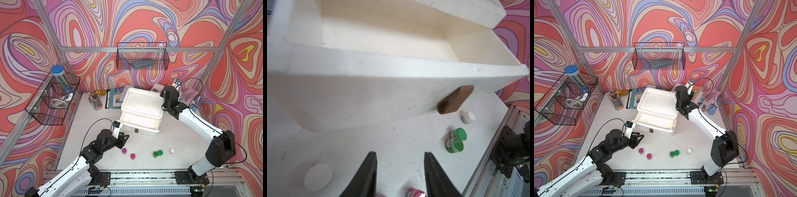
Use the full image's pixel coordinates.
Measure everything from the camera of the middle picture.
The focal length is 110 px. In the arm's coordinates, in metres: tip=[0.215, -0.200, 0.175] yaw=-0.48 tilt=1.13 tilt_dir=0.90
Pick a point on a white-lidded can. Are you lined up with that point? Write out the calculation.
White-lidded can: pixel (318, 177)
Spot straight below the gripper: (373, 170)
Gap right in the image: about -0.089 m
Gap up in the image: about -0.010 m
Image right, in the arm's axes = (cos(yaw), sin(yaw)) = (cos(-0.48), sin(-0.48)) = (0.887, -0.462)
Image up, in the arm's axes = (-sin(yaw), cos(yaw)) = (0.462, 0.887)
Move = gap right * image right + gap up * image up = -0.089 * (0.887, -0.462) + (-0.010) * (0.462, 0.887) = (-0.084, 0.032) m
Goal = tip + move = (0.215, -0.200) + (-0.084, 0.032) = (0.131, -0.168) m
Distance to move = sqrt((-0.084)^2 + 0.032^2) = 0.090 m
Lined up (within 0.02 m)? 0.090 >= 0.02, so no
